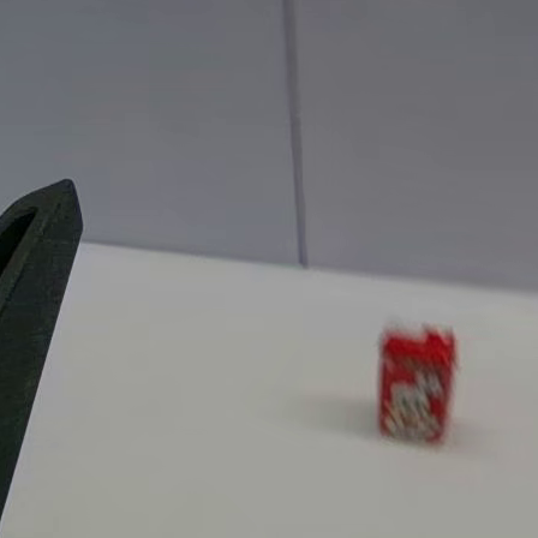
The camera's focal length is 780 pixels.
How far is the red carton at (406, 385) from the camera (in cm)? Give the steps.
Actual span ≈ 5.1 cm
Endpoints: (379, 385), (451, 386)
Span in the image = √((451 - 379)² + (386 - 385)²) = 72 px
Depth = focal length · actual span / span in the image = 780 · 5.1 / 72 = 55.2 cm
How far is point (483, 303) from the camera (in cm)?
72.8
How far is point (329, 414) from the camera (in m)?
0.610
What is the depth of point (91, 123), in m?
0.724
